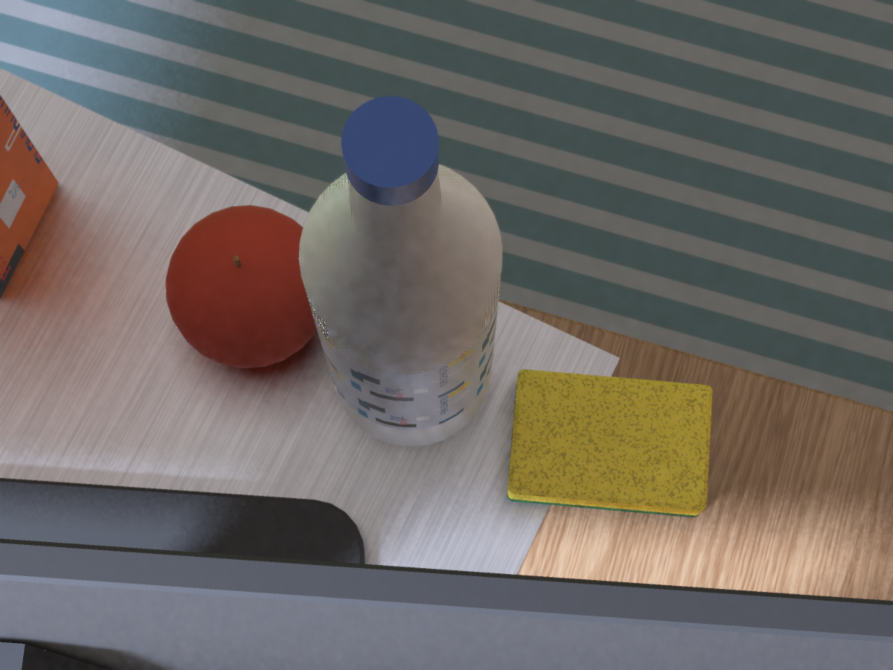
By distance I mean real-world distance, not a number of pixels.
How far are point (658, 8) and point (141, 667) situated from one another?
135.7 centimetres

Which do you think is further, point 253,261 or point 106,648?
point 253,261

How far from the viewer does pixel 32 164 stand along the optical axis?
0.795 meters

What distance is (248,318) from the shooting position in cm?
75.5

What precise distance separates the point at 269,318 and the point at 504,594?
44.3 cm

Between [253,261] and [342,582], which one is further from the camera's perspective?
[253,261]

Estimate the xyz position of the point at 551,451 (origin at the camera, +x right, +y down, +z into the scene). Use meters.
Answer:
(0.048, 0.053, 0.778)

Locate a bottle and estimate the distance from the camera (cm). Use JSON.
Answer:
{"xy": [402, 279], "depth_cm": 59.2}

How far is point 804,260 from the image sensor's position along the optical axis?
1.776 meters

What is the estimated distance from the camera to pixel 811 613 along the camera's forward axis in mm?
326

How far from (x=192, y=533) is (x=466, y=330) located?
0.718 feet

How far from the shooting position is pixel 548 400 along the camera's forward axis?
784 mm

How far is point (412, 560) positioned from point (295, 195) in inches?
41.17

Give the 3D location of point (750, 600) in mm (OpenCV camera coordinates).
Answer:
(58, 51, 326)

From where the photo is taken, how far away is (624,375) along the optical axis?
32.04 inches

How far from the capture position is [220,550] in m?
0.782

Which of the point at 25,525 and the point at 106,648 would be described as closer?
the point at 106,648

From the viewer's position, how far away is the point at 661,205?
1.791 m
